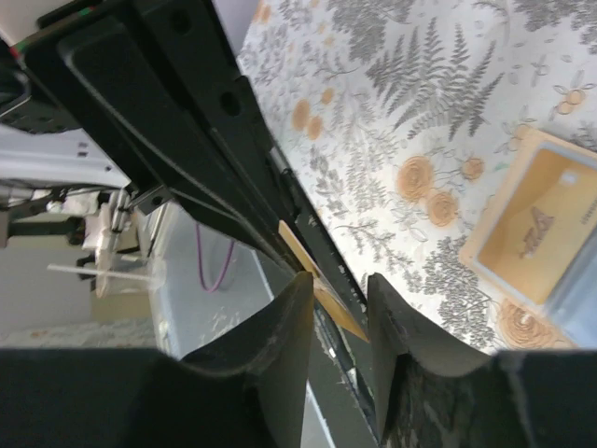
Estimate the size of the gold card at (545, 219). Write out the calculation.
Physical size ≈ 8.6 cm
Edges: (505, 280), (583, 164)
Apparent size = √((583 − 505)² + (280 − 164)²) = 140 px
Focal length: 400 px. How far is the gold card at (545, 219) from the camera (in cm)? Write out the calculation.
Depth = focal length × physical size / apparent size = 400 × 8.6 / 140 = 24.6 cm
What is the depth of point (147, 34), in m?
0.142
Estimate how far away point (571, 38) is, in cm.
25.5
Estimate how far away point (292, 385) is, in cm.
9.2
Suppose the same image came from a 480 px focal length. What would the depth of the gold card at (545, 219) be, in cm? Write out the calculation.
Depth = focal length × physical size / apparent size = 480 × 8.6 / 140 = 29.5 cm
